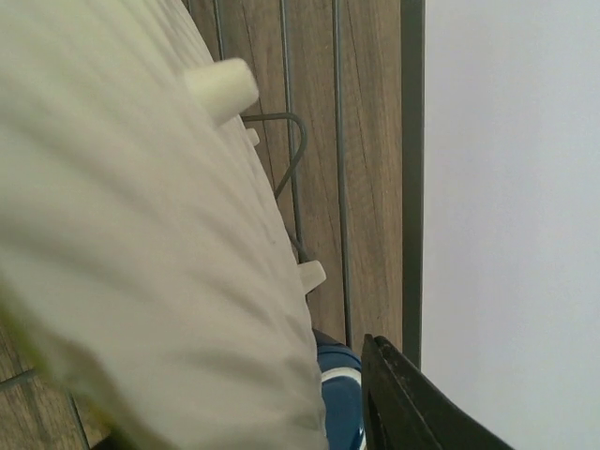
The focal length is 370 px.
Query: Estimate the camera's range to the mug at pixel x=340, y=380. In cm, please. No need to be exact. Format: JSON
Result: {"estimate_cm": 15}
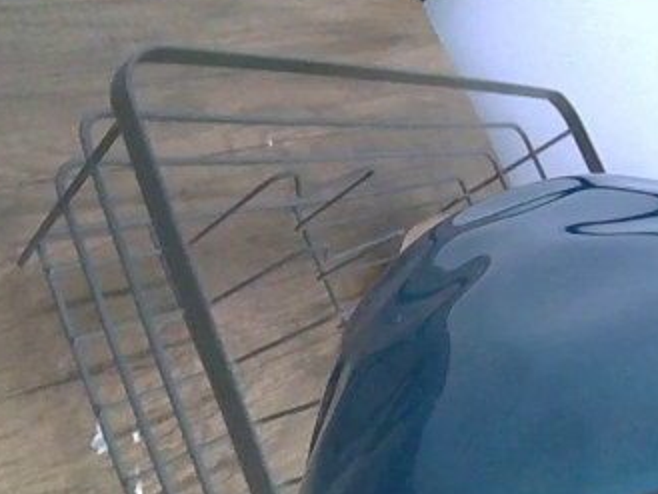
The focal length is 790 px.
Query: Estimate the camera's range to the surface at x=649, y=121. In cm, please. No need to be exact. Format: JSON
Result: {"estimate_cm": 70}
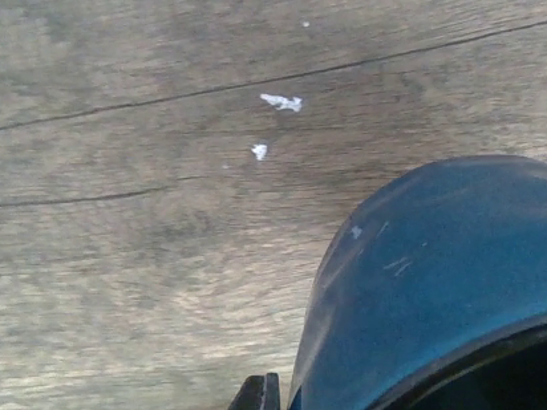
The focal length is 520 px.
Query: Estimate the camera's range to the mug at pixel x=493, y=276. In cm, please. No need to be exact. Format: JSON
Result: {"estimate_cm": 6}
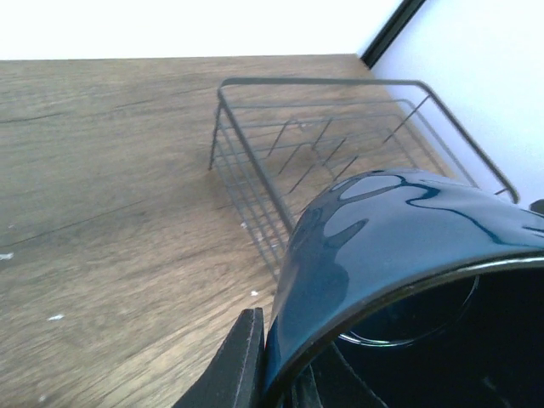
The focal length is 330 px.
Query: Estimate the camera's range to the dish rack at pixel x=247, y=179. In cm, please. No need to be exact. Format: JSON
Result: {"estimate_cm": 44}
